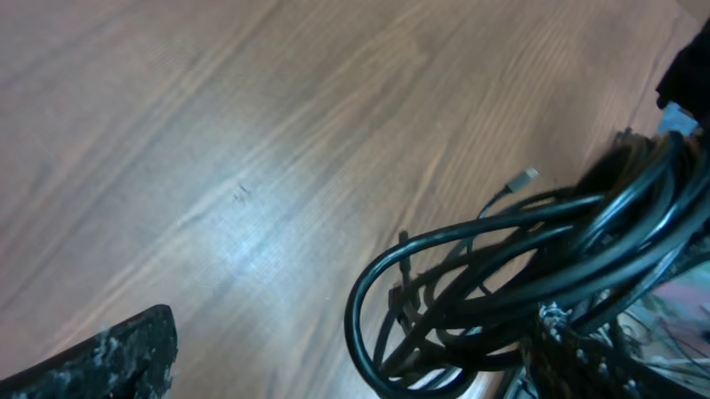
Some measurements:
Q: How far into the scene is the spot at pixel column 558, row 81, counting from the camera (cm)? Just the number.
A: 55.3
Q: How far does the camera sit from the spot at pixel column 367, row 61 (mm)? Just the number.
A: 462
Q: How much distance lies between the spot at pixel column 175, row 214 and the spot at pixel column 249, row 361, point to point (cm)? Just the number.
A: 15.6
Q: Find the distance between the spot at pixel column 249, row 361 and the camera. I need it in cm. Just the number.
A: 33.1
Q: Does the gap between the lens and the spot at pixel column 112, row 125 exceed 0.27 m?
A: Yes
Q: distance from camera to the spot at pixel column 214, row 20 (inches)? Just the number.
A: 16.5
